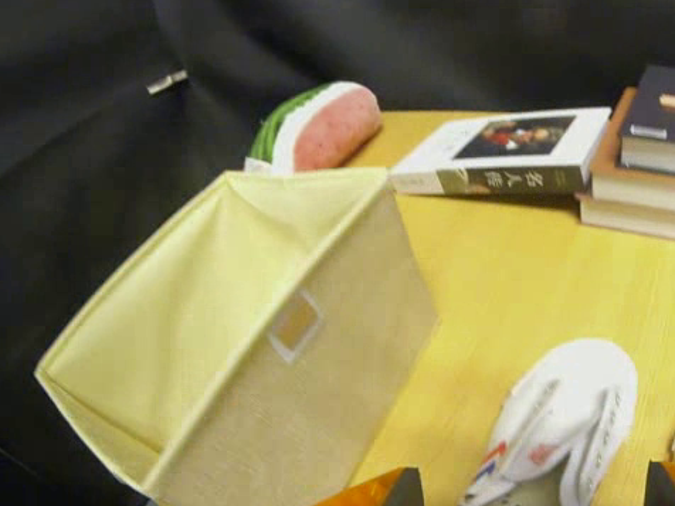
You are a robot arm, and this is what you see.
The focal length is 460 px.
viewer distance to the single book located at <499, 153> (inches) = 20
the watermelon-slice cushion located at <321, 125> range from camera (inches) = 26
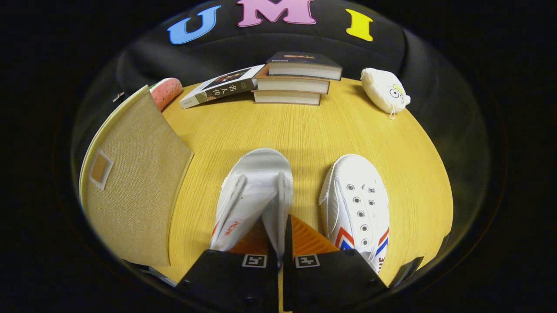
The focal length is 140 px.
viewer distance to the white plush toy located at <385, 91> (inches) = 10
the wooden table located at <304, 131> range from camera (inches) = 10
